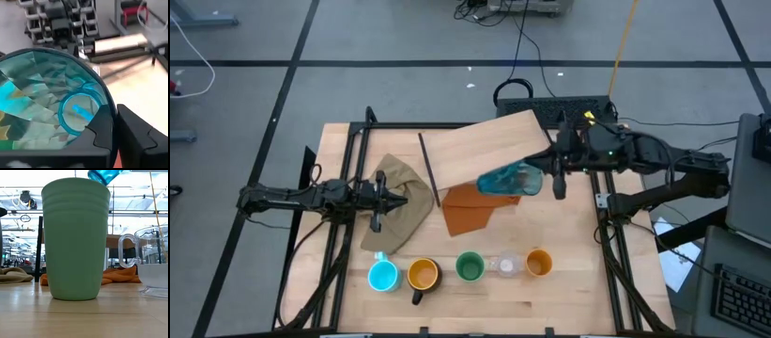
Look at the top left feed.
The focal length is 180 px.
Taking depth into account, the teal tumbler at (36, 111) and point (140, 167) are 0.10 metres apart.
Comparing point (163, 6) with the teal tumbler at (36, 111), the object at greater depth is point (163, 6).
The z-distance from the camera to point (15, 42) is 2.68 metres.
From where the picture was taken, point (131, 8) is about 2.52 metres away.
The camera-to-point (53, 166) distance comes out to 0.04 metres.
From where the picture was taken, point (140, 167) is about 0.06 metres away.
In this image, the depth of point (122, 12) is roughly 2.59 metres.
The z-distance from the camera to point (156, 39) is 2.37 metres.
